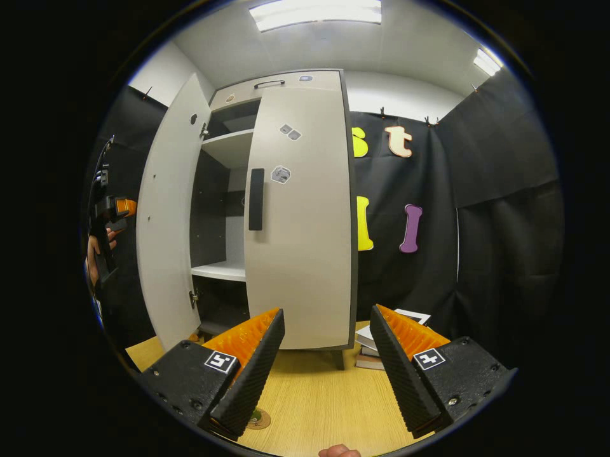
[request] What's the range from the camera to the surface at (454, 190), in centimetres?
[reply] 83.8 centimetres
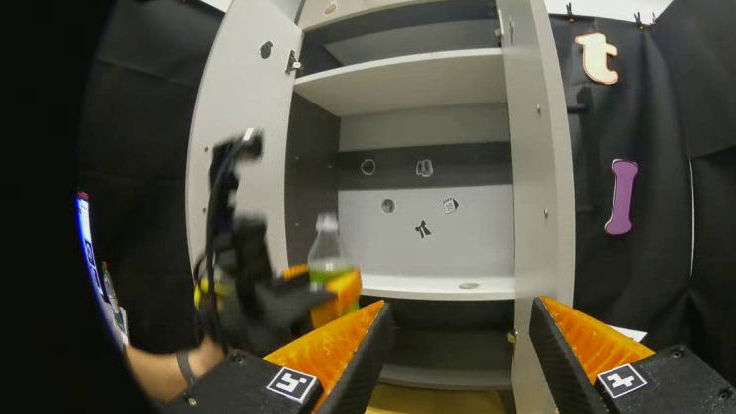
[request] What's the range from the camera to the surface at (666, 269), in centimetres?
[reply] 61.6 centimetres
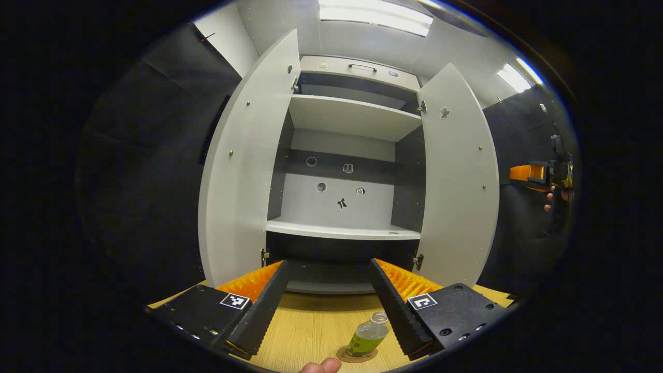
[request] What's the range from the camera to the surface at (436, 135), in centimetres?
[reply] 41.5 centimetres
